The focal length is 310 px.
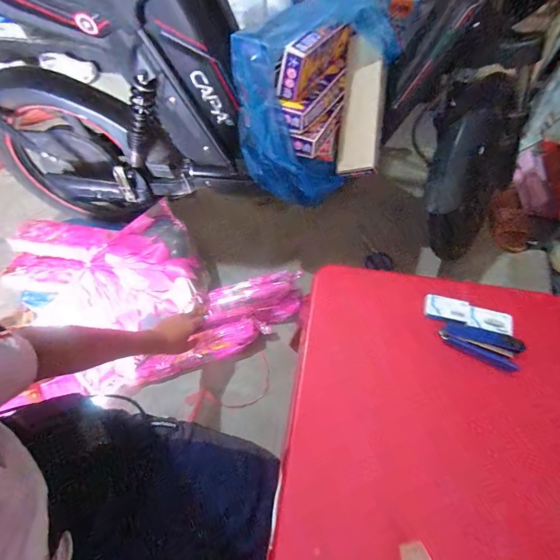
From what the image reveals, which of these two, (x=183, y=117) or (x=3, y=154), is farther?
(x=3, y=154)

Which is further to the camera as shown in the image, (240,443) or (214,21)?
(214,21)

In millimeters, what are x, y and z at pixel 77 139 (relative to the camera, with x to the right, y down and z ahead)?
(-552, -384, 840)

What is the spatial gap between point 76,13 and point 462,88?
0.78 metres

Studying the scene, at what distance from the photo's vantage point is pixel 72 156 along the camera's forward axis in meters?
0.86

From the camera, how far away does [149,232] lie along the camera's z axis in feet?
2.62

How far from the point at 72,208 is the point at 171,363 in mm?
639

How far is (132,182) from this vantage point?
825 millimetres

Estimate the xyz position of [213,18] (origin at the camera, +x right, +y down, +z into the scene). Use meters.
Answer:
(-0.136, -0.535, 0.629)

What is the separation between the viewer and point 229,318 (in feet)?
2.87

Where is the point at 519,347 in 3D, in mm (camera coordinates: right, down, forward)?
(300, 85, 386)

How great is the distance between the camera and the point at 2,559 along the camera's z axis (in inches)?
9.68

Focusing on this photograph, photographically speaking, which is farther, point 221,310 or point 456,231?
point 456,231

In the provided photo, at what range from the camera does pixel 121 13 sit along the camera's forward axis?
21.16 inches

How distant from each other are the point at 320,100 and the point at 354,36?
0.23 m

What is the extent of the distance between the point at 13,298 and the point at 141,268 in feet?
1.12

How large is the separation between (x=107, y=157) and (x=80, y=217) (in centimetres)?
27.5

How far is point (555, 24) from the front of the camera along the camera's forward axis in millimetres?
1065

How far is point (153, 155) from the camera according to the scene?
0.81 m

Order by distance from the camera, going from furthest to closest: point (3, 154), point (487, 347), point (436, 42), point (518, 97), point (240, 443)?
point (3, 154) → point (518, 97) → point (436, 42) → point (240, 443) → point (487, 347)

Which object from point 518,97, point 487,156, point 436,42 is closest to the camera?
point 436,42

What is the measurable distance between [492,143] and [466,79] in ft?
0.62

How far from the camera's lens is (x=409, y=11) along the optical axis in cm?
86.5
